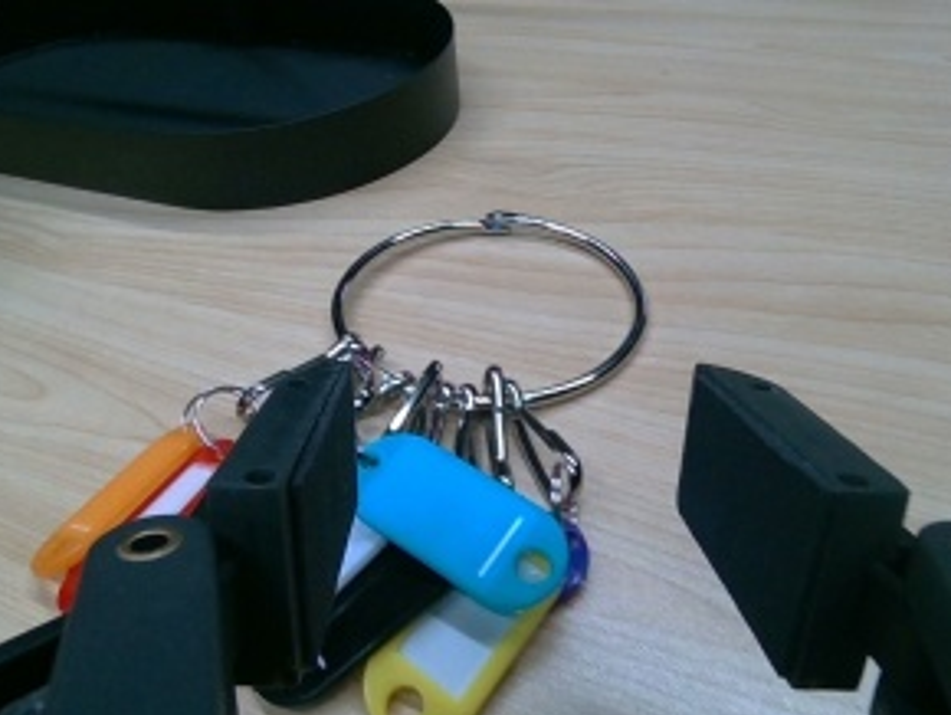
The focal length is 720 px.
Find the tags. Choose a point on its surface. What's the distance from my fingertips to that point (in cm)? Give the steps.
Where the fingertips would meet: pixel (517, 434), depth ≈ 11.2 cm
Tags: pixel (457, 519), depth ≈ 13.4 cm
Ahead = object depth - fingertip depth = 13.4 - 11.2 = 2.2 cm
Right of the fingertips ≈ -1.0 cm
Down from the fingertips ≈ 1.7 cm
Total distance = √(ahead² + right² + down²) = √(2.2² + (-1.0)² + 1.7²) = 3.0 cm
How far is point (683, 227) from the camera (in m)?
0.230
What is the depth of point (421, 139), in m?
0.275
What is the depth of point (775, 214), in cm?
23.1
